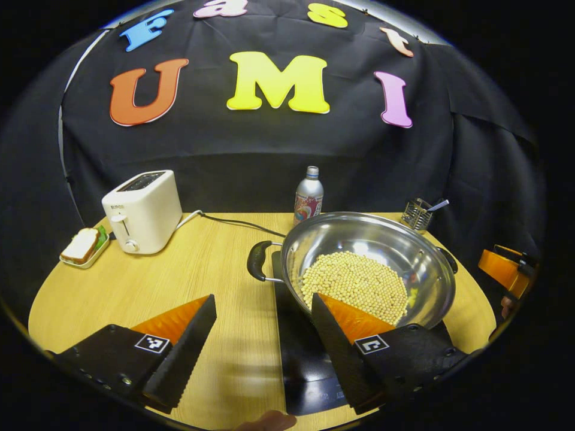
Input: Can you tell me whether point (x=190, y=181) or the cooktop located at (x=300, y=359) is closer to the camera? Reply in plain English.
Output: Between point (x=190, y=181) and the cooktop located at (x=300, y=359), the one more in the foreground is the cooktop located at (x=300, y=359).
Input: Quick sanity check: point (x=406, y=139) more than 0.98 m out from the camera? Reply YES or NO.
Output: NO.
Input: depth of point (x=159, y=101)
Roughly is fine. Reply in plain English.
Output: Relative to the camera, point (x=159, y=101) sits at a depth of 0.40 m.
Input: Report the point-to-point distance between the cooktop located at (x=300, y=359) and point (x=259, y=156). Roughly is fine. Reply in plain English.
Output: In the real scene, the cooktop located at (x=300, y=359) and point (x=259, y=156) are separated by 0.60 m, point to point.
